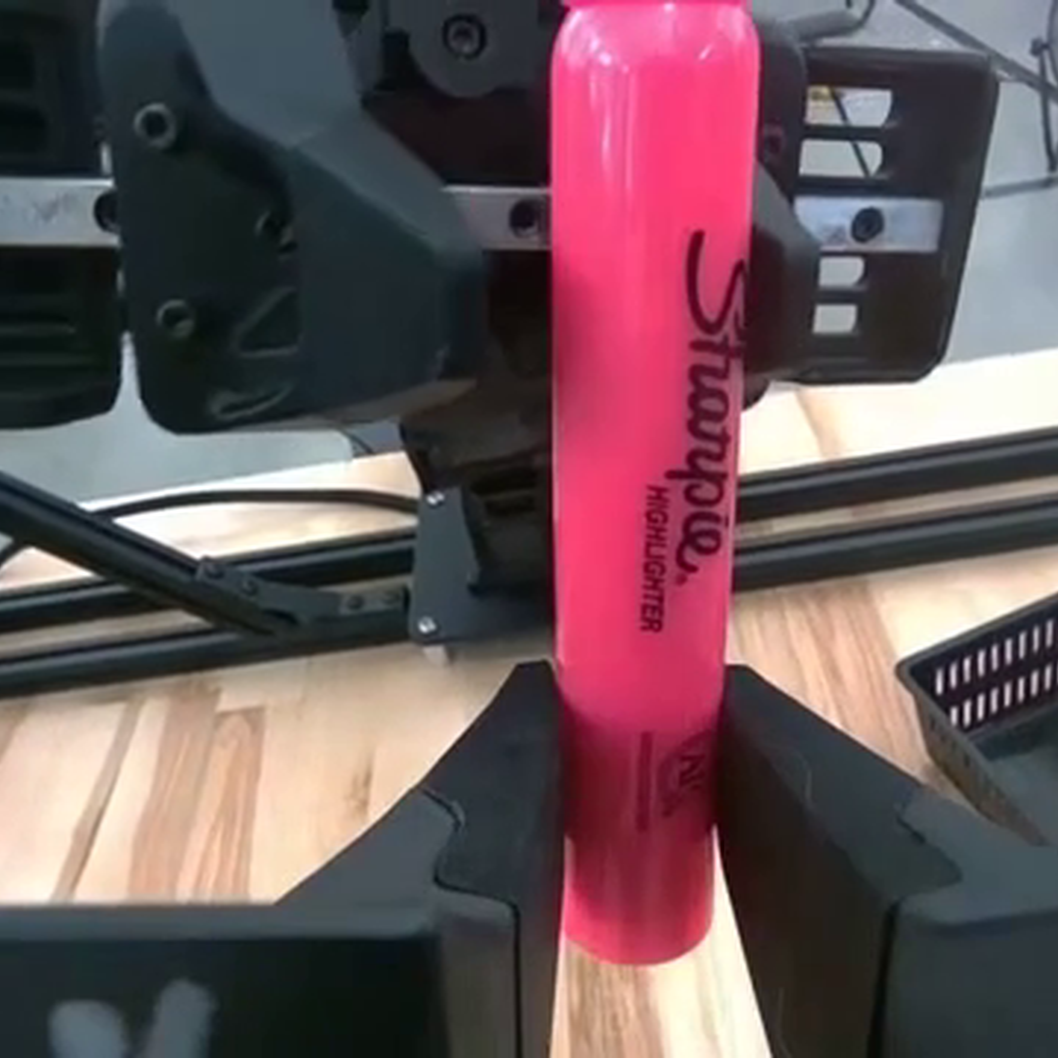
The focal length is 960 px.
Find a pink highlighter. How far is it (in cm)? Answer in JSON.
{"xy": [653, 57], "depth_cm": 7.3}
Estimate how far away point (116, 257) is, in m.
0.147
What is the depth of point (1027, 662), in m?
0.405
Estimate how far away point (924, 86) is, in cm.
16.4
